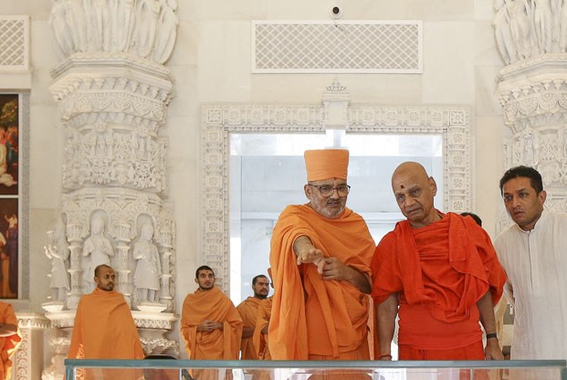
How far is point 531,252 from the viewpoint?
14.1 feet

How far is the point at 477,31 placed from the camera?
8944 mm

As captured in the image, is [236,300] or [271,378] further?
[236,300]

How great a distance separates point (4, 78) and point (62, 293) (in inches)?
85.3

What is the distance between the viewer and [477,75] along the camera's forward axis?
8897mm

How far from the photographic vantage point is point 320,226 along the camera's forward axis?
4.25 meters

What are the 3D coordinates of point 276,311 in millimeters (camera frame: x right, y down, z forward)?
(-31, 523, 4167)

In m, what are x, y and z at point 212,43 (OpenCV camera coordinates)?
(-0.65, -1.34, 9.03)

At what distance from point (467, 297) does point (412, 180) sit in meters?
0.54

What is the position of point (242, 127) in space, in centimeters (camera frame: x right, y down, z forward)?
(-37, -57, 890)

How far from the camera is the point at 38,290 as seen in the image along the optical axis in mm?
8878

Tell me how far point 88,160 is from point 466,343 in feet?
16.5

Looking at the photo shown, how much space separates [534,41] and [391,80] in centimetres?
134

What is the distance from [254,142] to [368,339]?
5119mm

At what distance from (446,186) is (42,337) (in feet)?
12.8

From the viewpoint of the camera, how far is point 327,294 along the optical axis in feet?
13.8

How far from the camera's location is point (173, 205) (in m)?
8.93

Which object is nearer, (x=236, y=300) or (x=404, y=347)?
(x=404, y=347)

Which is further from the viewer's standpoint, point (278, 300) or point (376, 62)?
point (376, 62)

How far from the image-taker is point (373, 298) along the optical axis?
4137 millimetres

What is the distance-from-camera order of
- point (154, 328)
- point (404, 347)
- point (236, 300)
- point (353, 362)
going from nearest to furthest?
point (353, 362), point (404, 347), point (154, 328), point (236, 300)

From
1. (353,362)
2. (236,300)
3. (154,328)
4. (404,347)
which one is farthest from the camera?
(236,300)

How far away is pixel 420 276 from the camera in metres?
4.00
